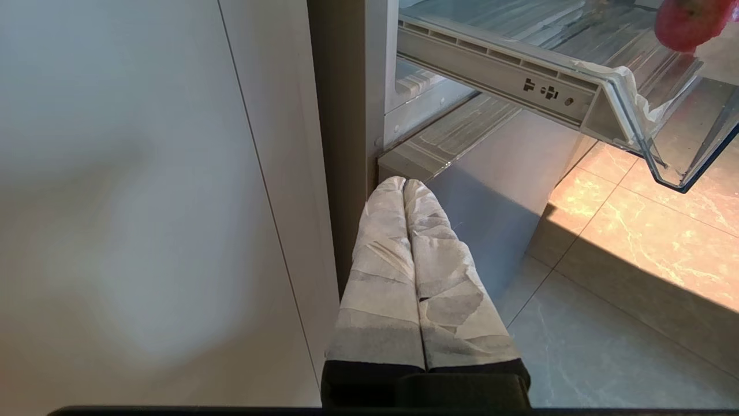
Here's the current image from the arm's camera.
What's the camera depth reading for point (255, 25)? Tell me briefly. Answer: Roughly 9.2 inches from the viewpoint.
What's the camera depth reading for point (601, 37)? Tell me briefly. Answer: Roughly 24.3 inches from the viewpoint.
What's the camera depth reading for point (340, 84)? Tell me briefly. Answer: Roughly 12.9 inches from the viewpoint.
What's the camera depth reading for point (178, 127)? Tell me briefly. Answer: Roughly 8.9 inches from the viewpoint.
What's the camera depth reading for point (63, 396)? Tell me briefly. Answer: Roughly 9.9 inches from the viewpoint.
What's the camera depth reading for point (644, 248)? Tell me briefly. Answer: Roughly 51.4 inches from the viewpoint.
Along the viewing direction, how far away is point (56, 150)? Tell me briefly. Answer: 7.3 inches from the camera.
